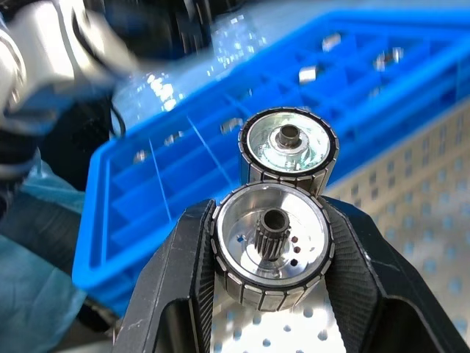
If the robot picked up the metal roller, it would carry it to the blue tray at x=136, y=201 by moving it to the left in the frame.
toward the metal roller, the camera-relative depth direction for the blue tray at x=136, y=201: closer
